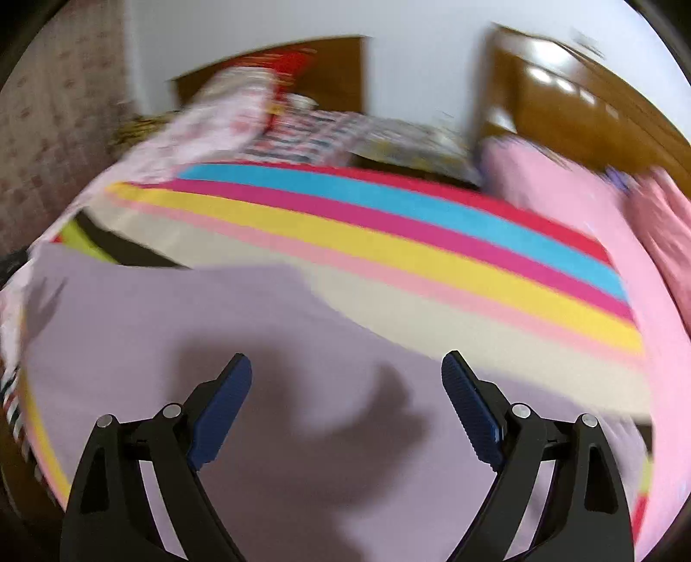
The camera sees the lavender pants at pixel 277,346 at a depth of 0.193 metres.
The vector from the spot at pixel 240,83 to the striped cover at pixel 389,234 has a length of 1.158 metres.
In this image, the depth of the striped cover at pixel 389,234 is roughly 0.286 metres.
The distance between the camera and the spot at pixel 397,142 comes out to 0.970 metres.
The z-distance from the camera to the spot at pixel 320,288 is 0.237 metres.
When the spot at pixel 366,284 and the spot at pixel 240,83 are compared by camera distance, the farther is the spot at pixel 240,83.
